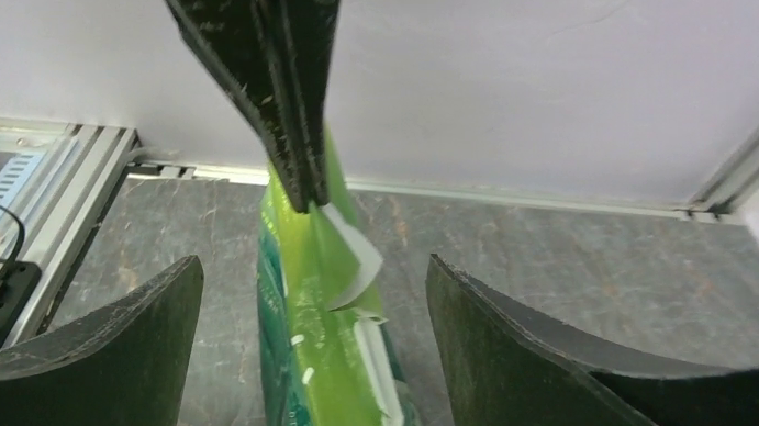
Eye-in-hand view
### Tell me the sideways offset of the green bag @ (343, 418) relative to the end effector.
right 0.5 in

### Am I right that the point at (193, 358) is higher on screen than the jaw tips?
no

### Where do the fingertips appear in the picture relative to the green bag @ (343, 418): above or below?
above

